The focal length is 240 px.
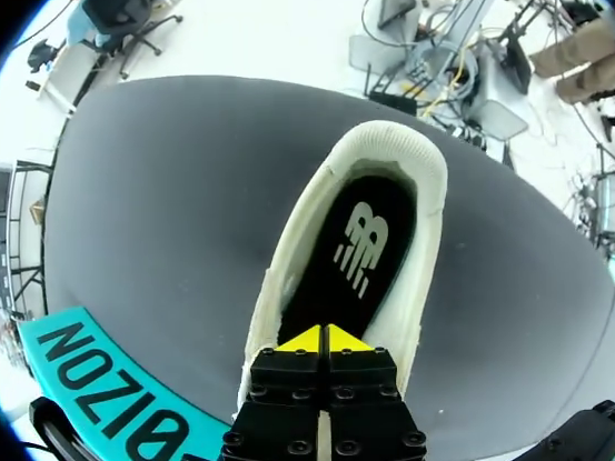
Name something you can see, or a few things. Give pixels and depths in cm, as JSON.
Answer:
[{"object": "insole", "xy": [354, 248], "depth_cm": 14.6}]

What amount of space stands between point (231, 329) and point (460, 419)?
0.292 metres

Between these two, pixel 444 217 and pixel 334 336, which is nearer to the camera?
pixel 334 336

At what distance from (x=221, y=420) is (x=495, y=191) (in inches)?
15.96

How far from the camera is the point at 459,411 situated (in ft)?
0.554

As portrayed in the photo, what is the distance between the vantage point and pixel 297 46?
0.987 meters

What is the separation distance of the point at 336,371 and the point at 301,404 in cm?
1.8

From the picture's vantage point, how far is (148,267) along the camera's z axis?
0.723 feet

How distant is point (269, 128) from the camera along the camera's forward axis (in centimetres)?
20.1

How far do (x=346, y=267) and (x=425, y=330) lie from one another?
110 mm

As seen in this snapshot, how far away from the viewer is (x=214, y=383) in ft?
0.687

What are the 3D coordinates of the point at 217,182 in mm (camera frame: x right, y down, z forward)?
(-85, -45, 207)

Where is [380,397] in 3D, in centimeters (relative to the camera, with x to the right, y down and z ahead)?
(2.4, 5.6, 6.2)

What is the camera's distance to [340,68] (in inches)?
33.05

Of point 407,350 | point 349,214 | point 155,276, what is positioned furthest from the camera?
point 155,276

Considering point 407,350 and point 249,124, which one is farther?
point 249,124

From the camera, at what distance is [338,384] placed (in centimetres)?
6.9

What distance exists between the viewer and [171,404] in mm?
197
